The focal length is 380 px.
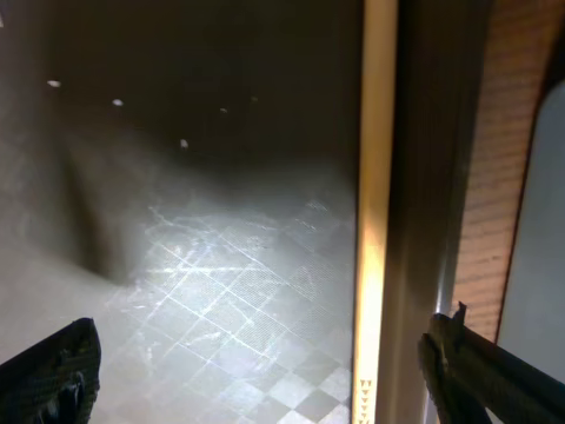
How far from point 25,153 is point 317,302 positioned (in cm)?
9.3

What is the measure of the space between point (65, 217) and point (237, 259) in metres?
0.05

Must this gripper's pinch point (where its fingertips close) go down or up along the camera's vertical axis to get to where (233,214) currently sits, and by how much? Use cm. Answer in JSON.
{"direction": "up", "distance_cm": 3.4}

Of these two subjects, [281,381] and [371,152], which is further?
[281,381]

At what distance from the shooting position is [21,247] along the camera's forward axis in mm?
103

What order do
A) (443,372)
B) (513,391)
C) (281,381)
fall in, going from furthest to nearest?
(281,381) → (443,372) → (513,391)

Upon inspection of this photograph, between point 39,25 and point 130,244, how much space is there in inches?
2.33

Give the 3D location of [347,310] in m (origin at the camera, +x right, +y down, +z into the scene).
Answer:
(0.021, 0.032, 0.125)

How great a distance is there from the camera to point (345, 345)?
0.425ft

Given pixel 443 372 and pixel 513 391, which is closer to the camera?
pixel 513 391

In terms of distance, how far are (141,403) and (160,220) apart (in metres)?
0.07

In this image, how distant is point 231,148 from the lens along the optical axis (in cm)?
10.1

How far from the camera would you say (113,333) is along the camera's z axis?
116mm

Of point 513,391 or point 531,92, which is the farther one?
point 531,92

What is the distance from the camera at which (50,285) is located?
0.11 metres

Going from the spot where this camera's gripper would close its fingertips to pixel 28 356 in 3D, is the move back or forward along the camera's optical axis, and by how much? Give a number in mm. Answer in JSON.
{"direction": "back", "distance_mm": 26}

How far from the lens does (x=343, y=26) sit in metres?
0.10

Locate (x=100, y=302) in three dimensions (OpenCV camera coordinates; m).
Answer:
(-0.055, 0.027, 0.112)

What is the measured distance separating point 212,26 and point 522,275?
0.382ft

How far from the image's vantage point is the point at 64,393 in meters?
0.08

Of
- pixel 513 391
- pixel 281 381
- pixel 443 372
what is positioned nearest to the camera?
pixel 513 391

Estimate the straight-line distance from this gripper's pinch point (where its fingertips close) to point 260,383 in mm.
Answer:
43

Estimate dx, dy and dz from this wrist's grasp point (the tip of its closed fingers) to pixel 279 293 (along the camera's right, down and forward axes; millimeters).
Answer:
(6, -9, 24)

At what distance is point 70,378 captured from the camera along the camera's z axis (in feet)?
0.26

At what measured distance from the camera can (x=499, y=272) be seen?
0.418ft

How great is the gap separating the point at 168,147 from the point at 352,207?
54 millimetres

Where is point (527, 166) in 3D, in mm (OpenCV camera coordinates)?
(71, -13, 115)
